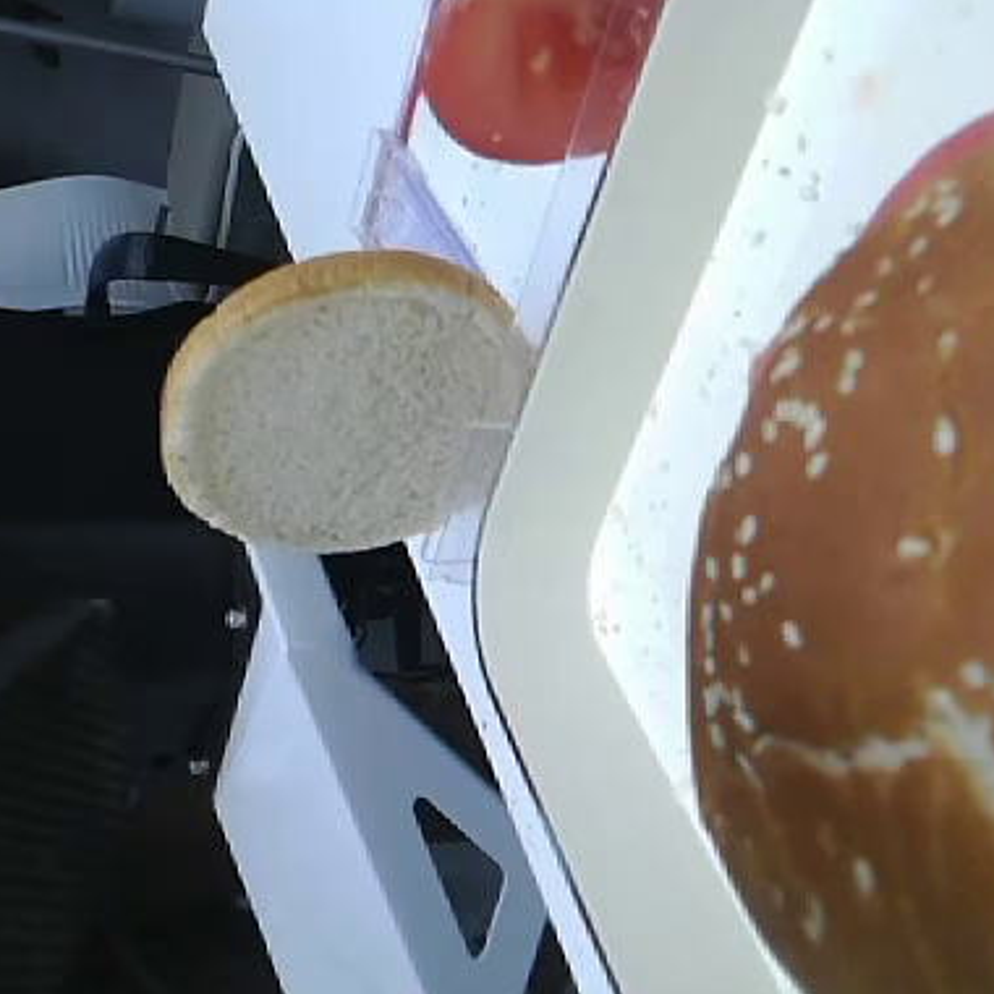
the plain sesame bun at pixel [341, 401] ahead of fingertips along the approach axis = 16.3 centimeters
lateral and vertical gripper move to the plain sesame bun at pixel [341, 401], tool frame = left 5.1 centimeters and down 4.2 centimeters
